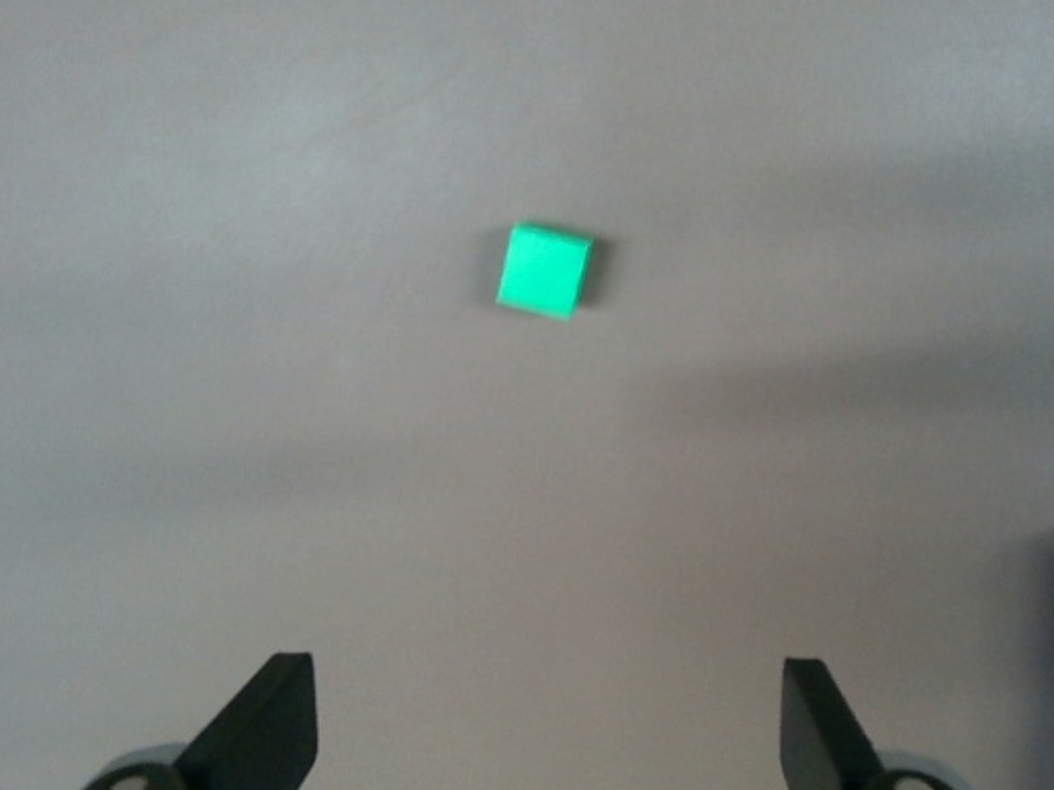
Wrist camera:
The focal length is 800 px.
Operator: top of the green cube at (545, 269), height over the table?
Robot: It reaches 2.3cm.
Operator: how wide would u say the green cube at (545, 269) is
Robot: I'd estimate 3.6cm.
